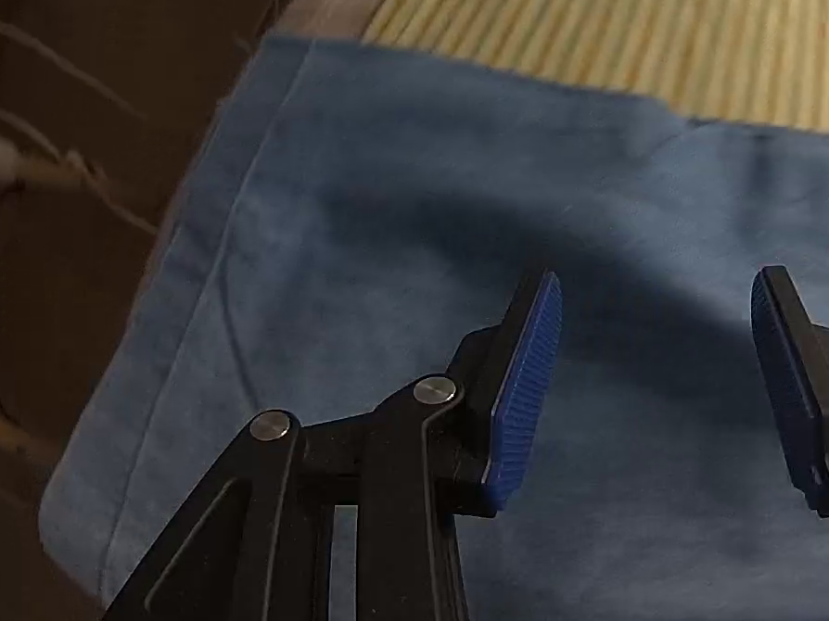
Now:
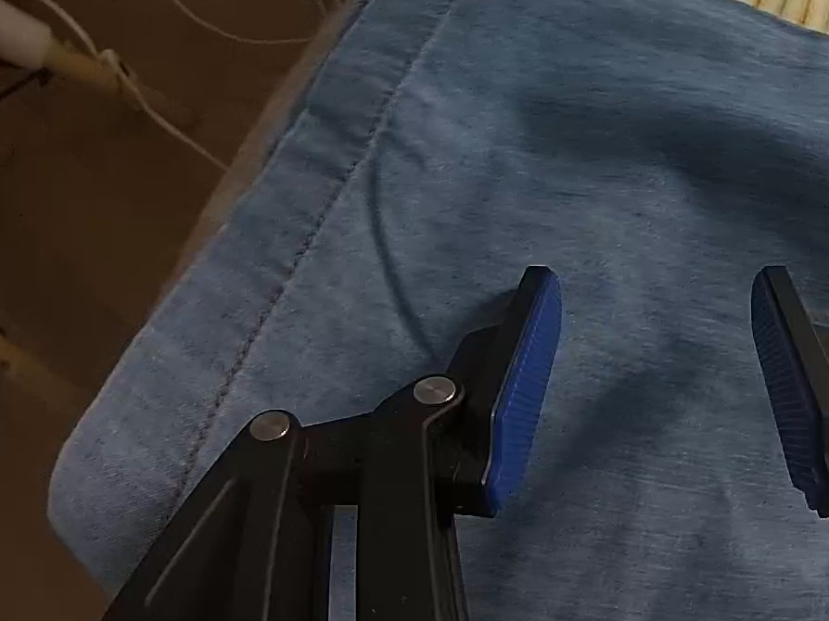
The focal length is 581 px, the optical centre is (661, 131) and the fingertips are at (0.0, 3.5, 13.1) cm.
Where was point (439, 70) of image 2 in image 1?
[263, 182]
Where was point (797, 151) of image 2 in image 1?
[528, 223]
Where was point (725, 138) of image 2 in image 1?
[469, 216]
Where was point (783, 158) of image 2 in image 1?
[515, 230]
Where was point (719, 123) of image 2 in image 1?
[464, 203]
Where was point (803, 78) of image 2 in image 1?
[557, 142]
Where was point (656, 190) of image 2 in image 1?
[420, 268]
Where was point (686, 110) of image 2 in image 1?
[440, 194]
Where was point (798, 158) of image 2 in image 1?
[528, 230]
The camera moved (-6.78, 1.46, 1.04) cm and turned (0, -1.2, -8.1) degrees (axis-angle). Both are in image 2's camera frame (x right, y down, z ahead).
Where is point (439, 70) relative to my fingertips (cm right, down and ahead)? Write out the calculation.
Match in image 1: (263, 182)
Lens distortion: too large to triangulate
Depth ≈ 15.1 cm
Right of the camera ≈ -6.1 cm
Down from the camera ≈ -1.7 cm
Offset = (right, down, depth) - fingertips = (-6.1, -1.7, 15.1) - (0.0, 3.5, 13.1) = (-6.1, -5.2, 2.0) cm
If I closed now, would that point be between the fingertips? no
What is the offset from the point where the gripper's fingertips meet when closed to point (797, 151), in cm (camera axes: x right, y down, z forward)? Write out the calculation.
Match in image 1: (528, 223)
Lens distortion: small
Corrected for the turn = (528, 223) rotated by (0, 1.2, 8.1) degrees = (529, 204)
Disparity in x = 529 - 797 = -268 px
Pixels from centre = 529 - 661 = -132 px
Depth = (focal length × move right - pixels from centre × move ahead) / disparity = (581 × (-6.78) - (-132) × 1.04) / (-268) = (-3939.18 - (-137.28)) / (-268) = -3801.9 / (-268) = 14.2 cm
Right of the camera = (x - centre x) × depth / focal length = (797 - 661) × 14.2 / 581 = 3.3 cm
Down from the camera = (y - centre y) × depth / focal length = (151 - 131) × 14.2 / 581 = 0.5 cm
Offset = (right, down, depth) - fingertips = (3.3, 0.5, 14.2) - (0.0, 3.5, 13.1) = (3.3, -3.0, 1.1) cm
If I closed now, would that point be between the fingertips? no
